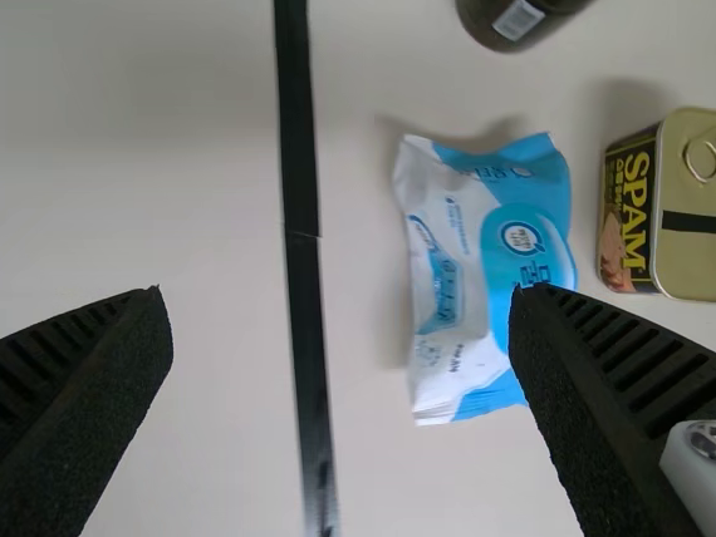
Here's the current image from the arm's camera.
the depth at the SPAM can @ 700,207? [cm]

approx. 25.1 cm

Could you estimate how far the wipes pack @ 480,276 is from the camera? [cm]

approx. 22.2 cm

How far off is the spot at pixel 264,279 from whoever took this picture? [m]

approx. 0.263 m

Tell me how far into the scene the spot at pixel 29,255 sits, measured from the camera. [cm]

approx. 24.6 cm

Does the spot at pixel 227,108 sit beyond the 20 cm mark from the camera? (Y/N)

Y

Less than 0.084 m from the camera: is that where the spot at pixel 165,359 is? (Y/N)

N

